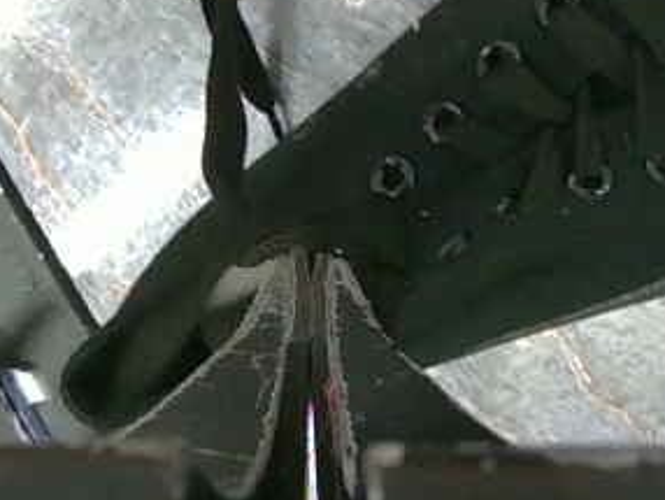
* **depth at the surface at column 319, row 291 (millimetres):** 127
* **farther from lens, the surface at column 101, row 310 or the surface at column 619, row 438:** surface at column 101, row 310
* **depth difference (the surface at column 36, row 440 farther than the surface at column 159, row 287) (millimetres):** 179
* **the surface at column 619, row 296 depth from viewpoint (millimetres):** 201
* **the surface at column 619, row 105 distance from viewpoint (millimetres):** 174
